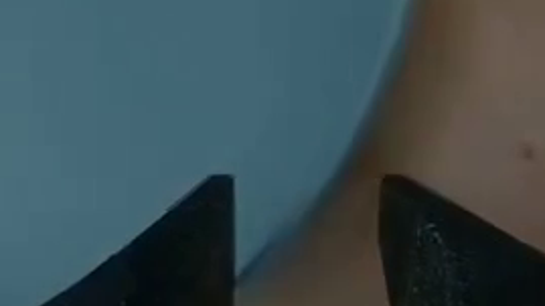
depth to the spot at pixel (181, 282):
2.8 in.
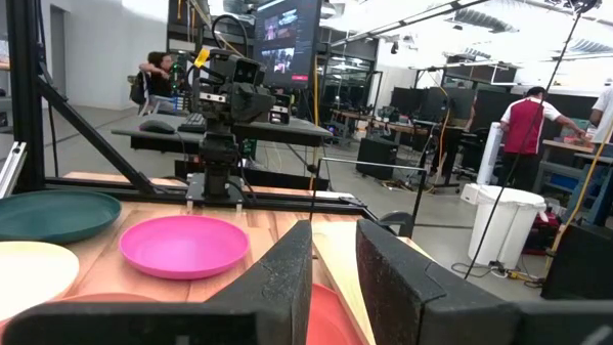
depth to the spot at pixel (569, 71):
179.3 in.
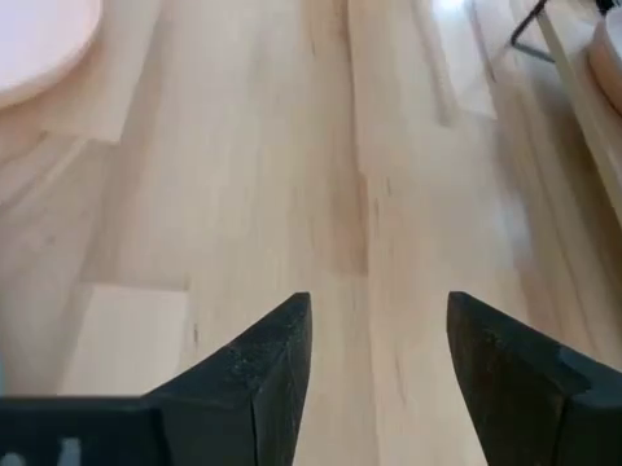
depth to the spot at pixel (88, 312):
7.2 in.
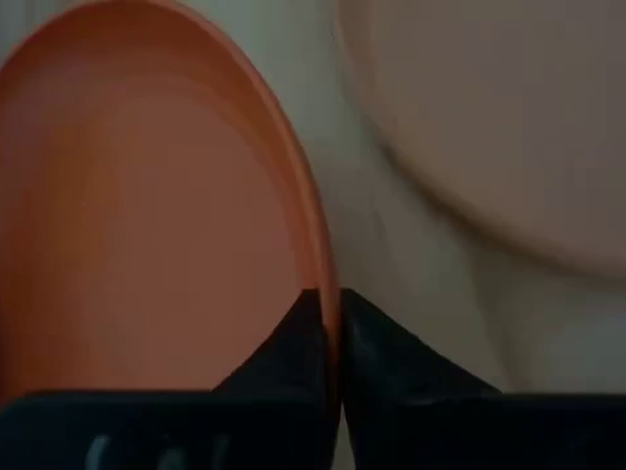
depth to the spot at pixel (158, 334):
5.5 in.
